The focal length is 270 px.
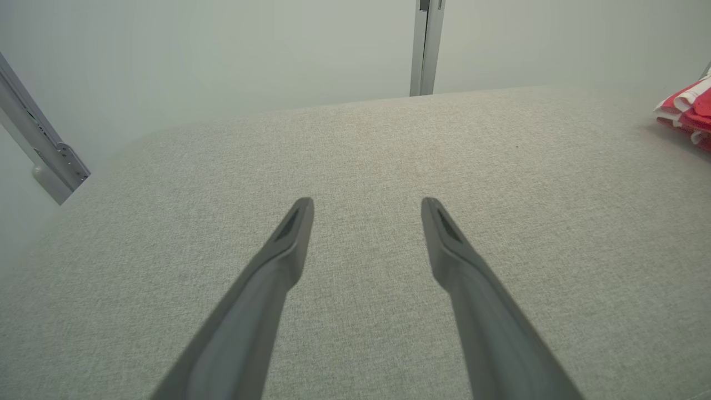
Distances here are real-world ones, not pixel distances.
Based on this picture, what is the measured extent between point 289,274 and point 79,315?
0.225m

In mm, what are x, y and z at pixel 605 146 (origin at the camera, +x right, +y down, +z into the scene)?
(299, -56, 317)

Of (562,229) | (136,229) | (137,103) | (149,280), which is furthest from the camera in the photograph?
(137,103)

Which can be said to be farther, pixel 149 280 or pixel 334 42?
pixel 334 42

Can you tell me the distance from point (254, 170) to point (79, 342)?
0.199 m

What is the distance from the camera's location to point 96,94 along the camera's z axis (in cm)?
63.9

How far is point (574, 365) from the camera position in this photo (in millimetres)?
166

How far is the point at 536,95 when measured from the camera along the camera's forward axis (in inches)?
18.11

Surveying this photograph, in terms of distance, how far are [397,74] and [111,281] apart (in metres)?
0.738

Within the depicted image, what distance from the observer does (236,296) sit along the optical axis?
64 millimetres

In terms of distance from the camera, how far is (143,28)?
578mm

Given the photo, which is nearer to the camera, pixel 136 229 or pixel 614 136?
pixel 136 229

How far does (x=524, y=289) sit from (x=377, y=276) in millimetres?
107

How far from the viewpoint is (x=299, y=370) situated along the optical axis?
0.545 feet

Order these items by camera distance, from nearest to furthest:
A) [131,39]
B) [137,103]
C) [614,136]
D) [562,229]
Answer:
[562,229]
[614,136]
[131,39]
[137,103]

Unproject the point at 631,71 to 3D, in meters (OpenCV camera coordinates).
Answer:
(0.904, -0.398, 0.846)

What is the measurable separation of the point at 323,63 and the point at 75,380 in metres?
0.708

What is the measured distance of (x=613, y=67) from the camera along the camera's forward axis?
829 mm

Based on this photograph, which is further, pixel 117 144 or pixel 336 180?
pixel 117 144

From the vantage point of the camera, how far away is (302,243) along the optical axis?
88 millimetres

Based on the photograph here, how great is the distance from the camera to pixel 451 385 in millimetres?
161

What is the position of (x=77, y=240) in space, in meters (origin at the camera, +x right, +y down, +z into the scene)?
(-0.268, 0.046, 0.250)

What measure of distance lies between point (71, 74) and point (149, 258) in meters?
0.706
